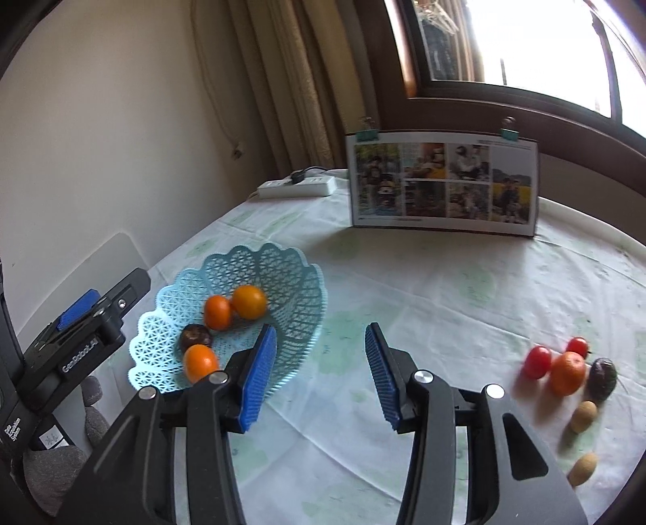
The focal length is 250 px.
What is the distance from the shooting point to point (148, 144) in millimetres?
553

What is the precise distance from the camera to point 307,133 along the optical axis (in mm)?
733

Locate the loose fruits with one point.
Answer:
(567, 372)

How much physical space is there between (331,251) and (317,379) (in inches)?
7.36

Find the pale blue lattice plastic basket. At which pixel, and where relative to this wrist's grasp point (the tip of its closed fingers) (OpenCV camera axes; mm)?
(299, 306), offset (-23, 3, 117)

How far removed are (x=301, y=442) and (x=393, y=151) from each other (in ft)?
1.168

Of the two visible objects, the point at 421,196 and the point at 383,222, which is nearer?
the point at 421,196

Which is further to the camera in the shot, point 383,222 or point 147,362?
point 383,222

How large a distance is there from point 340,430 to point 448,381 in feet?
0.313

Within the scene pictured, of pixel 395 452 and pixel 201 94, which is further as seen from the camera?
pixel 201 94

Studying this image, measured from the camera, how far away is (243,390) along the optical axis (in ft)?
0.235

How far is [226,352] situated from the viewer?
0.238 meters

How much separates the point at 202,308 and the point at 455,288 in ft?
0.983

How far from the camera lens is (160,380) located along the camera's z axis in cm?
19.1

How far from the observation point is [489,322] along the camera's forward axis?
19.8cm

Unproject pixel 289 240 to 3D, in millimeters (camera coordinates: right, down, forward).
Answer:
(-50, -42, 391)

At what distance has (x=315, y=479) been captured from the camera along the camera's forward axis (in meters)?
0.132

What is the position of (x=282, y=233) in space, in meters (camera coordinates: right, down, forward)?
(-0.065, -0.057, 0.412)

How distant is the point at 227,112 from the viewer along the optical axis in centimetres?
69.9
